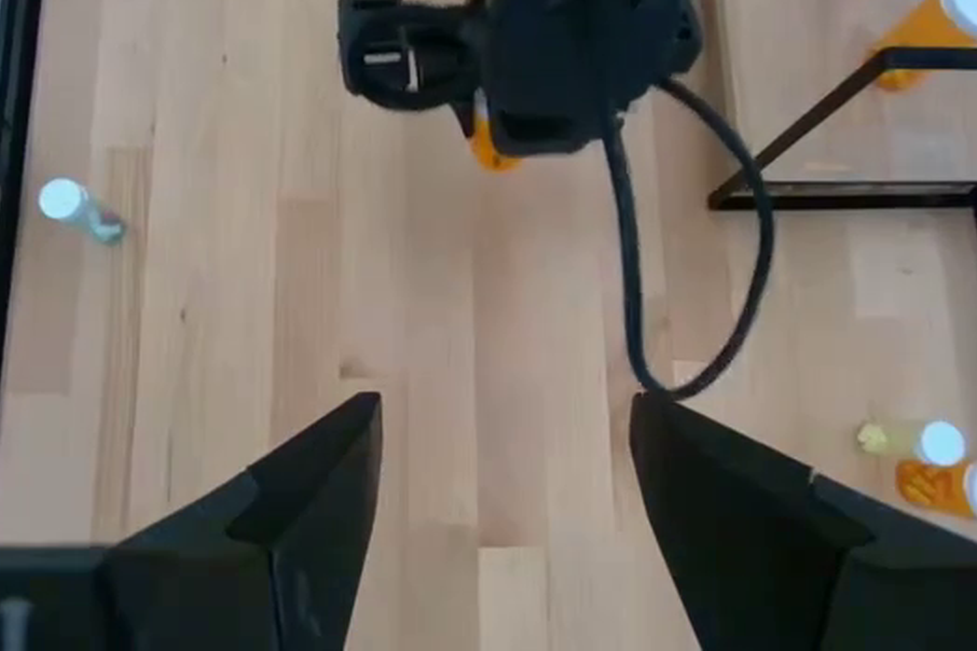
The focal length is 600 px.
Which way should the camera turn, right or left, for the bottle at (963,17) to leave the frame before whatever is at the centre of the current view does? left
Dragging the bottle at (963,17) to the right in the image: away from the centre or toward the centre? away from the centre
